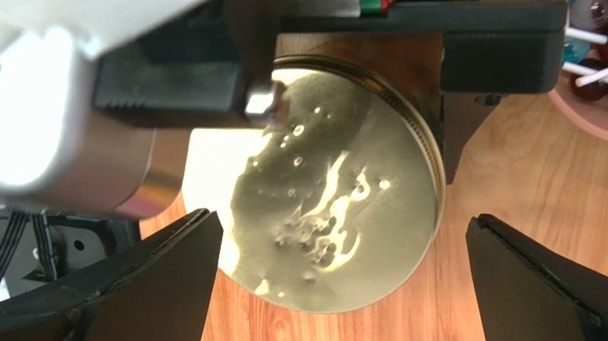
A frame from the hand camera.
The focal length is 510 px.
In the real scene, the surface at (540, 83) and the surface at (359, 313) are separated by 0.18 m, point to point.
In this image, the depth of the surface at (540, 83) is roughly 0.09 m.
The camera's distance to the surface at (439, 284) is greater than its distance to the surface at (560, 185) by 0.03 m.
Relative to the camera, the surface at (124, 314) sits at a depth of 0.09 m.
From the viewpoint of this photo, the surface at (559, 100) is 0.16 m away.
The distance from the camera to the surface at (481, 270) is 0.13 m.
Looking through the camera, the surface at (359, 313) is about 0.25 m away.
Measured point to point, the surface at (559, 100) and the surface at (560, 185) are 0.05 m apart.
